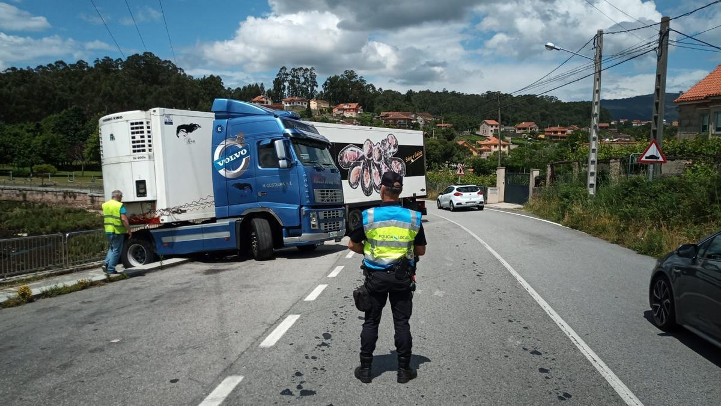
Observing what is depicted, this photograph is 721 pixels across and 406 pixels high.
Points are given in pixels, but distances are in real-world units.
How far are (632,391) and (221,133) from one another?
10.3 metres

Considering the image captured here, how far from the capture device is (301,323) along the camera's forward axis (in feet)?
20.0

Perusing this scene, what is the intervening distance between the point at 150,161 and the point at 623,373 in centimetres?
994

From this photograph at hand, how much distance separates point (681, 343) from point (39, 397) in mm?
6357

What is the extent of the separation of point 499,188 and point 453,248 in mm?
26964

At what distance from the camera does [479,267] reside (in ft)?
33.8

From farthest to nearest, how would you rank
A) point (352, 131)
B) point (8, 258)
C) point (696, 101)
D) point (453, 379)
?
point (696, 101)
point (352, 131)
point (8, 258)
point (453, 379)

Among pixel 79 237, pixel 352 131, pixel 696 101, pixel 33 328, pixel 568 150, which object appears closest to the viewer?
pixel 33 328

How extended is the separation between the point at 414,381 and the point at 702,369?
2.79 metres

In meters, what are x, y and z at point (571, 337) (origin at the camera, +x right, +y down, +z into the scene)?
(2.40, 1.52, 5.59)

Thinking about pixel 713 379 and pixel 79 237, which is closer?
pixel 713 379

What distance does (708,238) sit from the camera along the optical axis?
536 cm

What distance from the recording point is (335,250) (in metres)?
13.6

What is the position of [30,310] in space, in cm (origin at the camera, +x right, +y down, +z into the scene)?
(-494, 160, 738)

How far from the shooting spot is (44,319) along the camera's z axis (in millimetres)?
6734

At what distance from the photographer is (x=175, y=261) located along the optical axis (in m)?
11.7

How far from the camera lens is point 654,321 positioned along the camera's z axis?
6.28 m

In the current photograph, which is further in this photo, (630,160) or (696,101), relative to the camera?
(696,101)

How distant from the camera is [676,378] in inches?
174

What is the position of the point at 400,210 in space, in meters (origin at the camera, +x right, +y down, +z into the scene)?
(0.35, 0.06, 4.32)

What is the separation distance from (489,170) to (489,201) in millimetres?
19956

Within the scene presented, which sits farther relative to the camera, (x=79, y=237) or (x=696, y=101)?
(x=696, y=101)

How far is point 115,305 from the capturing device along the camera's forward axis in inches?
294
